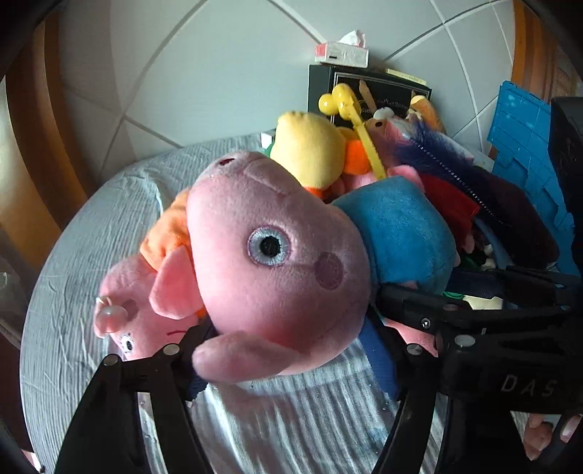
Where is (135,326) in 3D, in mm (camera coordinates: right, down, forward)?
(-107, 55, 120)

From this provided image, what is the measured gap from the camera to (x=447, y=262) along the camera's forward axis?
11.4cm

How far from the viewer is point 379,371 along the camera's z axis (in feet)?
0.24

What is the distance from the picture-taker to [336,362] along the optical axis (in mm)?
168

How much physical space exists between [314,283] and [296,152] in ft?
0.40

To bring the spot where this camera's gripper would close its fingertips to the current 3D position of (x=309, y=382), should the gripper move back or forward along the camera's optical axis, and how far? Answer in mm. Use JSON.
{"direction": "forward", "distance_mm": 26}

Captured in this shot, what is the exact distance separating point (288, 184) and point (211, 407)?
0.564ft

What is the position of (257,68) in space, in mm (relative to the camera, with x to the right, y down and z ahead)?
(-73, -379, 363)

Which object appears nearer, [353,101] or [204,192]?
[204,192]

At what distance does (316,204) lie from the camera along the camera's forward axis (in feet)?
0.32

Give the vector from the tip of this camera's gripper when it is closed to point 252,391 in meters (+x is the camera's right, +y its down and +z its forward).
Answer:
(-0.031, 0.079, 0.019)

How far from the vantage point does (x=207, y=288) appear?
89 millimetres

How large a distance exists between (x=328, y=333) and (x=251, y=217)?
0.06 metres

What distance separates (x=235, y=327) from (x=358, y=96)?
43.7cm

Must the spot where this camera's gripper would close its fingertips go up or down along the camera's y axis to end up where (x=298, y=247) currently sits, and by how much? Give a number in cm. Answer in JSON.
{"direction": "up", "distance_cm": 3.4}

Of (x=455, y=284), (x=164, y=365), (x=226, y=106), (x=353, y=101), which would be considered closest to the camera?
(x=164, y=365)

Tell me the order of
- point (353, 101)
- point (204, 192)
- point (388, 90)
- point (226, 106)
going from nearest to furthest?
point (204, 192) → point (353, 101) → point (388, 90) → point (226, 106)

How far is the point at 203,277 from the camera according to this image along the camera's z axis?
0.292 ft

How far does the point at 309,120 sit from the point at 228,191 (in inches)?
4.52

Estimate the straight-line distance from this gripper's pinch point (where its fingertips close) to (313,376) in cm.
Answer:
7.8

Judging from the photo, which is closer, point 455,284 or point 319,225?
point 319,225

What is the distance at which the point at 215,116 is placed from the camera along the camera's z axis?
0.42 meters

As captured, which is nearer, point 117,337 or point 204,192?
point 204,192

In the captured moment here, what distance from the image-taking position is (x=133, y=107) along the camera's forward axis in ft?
1.09

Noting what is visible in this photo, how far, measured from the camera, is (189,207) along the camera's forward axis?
0.302ft

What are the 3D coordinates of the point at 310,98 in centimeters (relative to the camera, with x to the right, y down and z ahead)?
(4.2, -32.3, 41.3)
